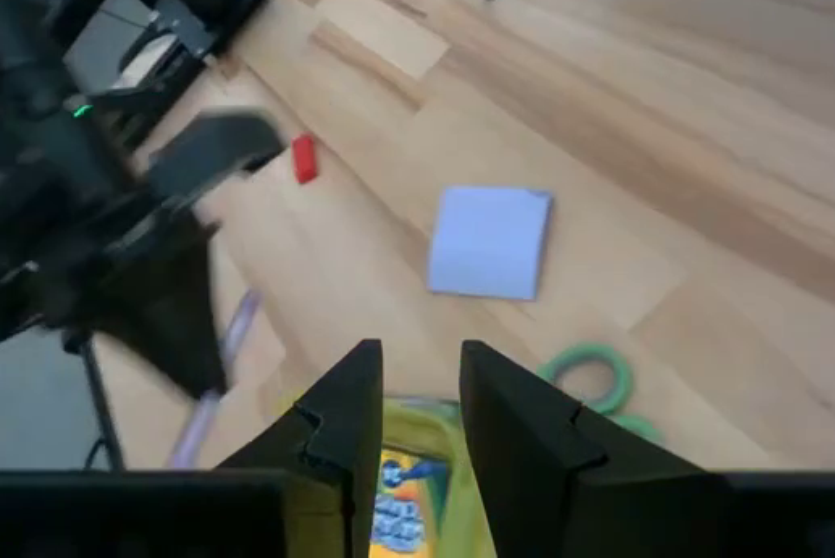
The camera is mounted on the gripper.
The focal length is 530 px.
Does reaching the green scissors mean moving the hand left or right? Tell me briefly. The green scissors? right.
